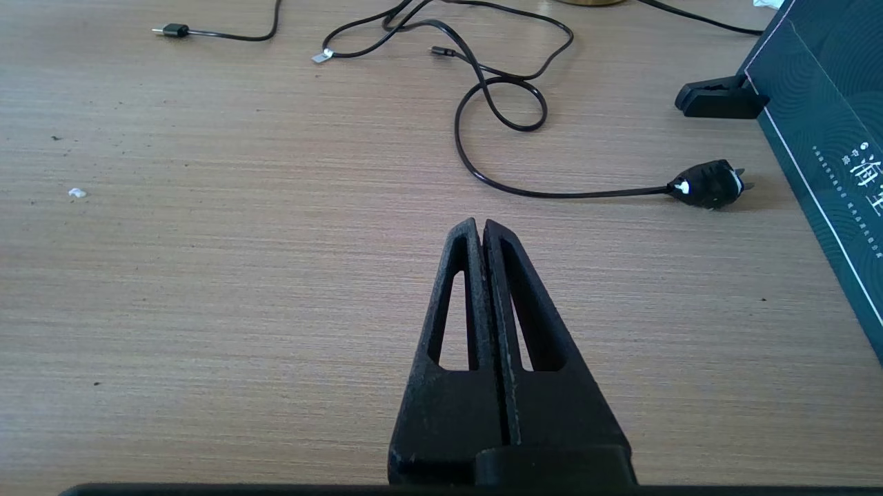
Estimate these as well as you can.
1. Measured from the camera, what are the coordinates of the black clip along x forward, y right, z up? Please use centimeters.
(39.0, 24.4, 13.4)
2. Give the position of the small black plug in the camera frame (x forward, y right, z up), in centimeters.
(33.3, 19.8, 4.8)
